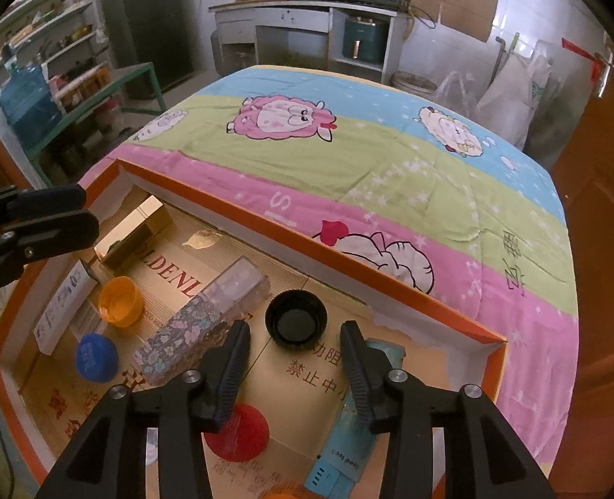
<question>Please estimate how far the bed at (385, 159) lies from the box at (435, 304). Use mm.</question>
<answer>146 mm</answer>
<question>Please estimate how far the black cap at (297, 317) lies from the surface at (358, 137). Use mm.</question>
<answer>182 mm</answer>
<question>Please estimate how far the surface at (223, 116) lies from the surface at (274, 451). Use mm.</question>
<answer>304 mm</answer>
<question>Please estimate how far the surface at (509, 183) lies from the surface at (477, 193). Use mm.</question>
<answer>72 mm</answer>
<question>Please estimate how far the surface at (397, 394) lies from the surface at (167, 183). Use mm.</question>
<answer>173 mm</answer>
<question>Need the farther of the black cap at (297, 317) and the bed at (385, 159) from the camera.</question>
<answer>the bed</answer>
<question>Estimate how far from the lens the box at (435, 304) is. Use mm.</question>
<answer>105 mm</answer>
